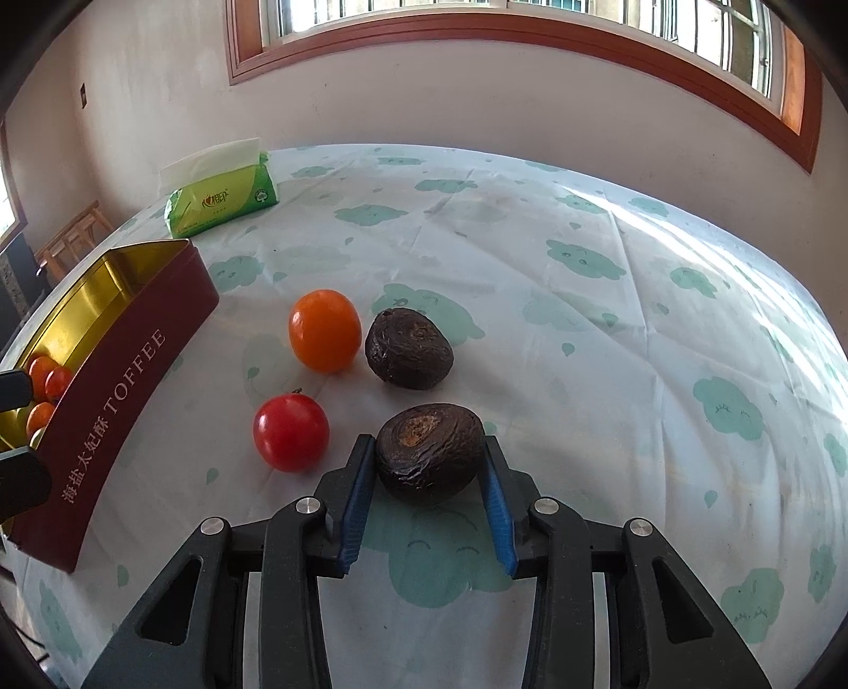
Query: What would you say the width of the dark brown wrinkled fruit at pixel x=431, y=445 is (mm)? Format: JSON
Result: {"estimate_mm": 36}
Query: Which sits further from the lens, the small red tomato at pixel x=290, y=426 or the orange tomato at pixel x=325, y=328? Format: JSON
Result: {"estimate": "orange tomato"}
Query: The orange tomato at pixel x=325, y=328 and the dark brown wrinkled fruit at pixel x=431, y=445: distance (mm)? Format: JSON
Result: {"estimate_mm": 68}
